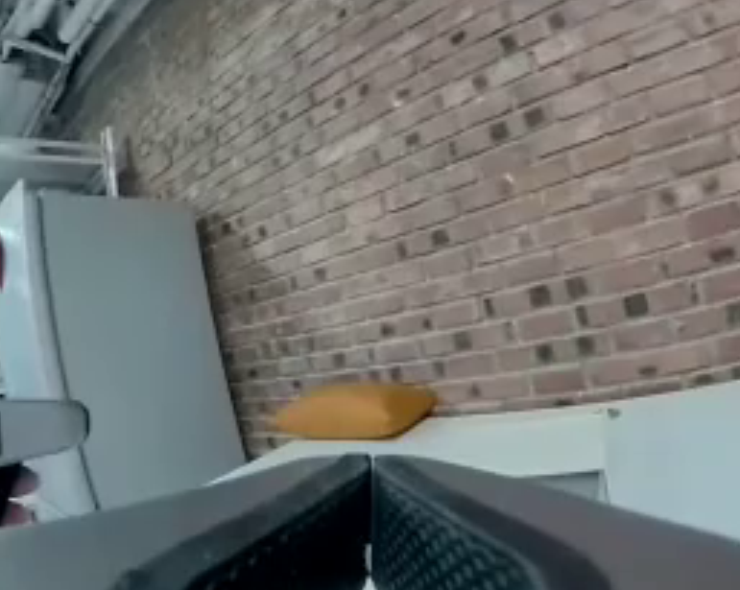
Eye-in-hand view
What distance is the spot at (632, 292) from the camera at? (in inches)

29.2 inches

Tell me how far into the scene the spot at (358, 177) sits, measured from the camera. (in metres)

1.045 metres

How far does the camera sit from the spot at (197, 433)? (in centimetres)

120.4 centimetres

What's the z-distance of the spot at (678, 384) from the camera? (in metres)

0.712 metres

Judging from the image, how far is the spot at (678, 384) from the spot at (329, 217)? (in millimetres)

874 millimetres

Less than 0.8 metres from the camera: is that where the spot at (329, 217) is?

No

